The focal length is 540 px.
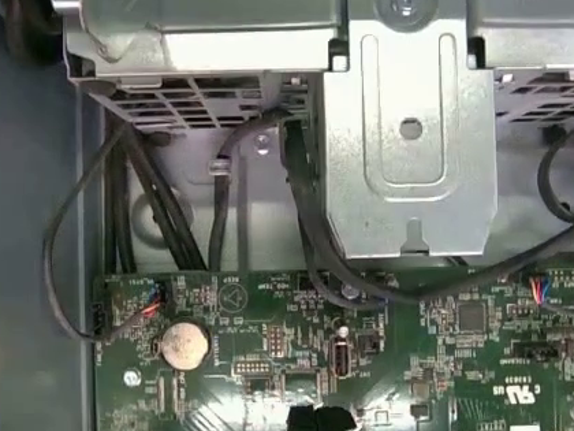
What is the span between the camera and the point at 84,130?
22.6 centimetres

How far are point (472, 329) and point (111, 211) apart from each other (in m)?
0.168

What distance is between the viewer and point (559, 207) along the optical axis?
0.221m

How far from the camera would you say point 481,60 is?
15.7 cm

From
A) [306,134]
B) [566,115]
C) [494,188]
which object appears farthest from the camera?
[566,115]

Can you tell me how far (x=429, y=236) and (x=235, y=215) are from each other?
0.116 metres

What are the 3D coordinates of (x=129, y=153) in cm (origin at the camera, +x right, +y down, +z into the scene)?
(-7.0, -2.7, 23.9)

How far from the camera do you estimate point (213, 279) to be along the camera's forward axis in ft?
0.763

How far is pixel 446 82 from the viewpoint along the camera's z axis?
153 mm

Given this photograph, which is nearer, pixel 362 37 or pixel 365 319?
pixel 362 37

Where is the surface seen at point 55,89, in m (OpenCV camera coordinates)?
(-0.088, -0.048, 0.204)

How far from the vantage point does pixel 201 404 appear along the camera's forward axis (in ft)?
0.757

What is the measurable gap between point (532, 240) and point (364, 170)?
13.3 cm

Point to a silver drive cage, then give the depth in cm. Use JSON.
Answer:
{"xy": [409, 121], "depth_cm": 15.3}

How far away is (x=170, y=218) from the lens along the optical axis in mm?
243

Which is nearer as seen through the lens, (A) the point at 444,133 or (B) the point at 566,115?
(A) the point at 444,133

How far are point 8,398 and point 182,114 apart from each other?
4.53 inches

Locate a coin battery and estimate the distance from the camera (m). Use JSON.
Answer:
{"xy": [183, 344], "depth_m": 0.225}

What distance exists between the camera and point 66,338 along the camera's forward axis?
0.209 m
